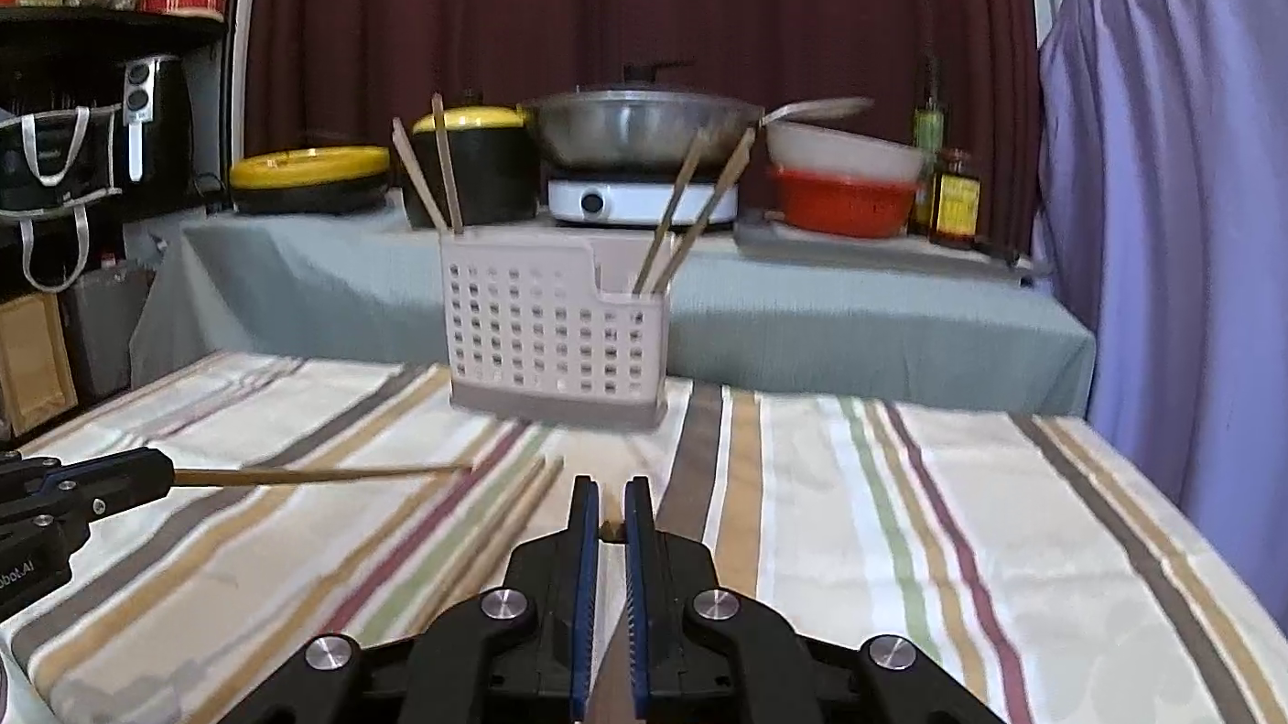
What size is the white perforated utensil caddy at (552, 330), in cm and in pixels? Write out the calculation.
Physical span ≈ 15.0 cm
Opposite edges: (550, 421), (555, 232)
Apparent span = √((555 - 550)² + (421 - 232)²) = 189 px
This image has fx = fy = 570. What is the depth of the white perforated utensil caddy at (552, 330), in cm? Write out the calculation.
Depth = focal length · physical span / apparent span = 570 · 15.0 / 189 = 45.2 cm
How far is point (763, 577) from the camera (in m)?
0.271
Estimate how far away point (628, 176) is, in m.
0.635
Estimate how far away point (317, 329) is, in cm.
69.0
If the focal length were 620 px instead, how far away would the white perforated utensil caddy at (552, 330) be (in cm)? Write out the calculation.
Depth = focal length · physical span / apparent span = 620 · 15.0 / 189 = 49.2 cm
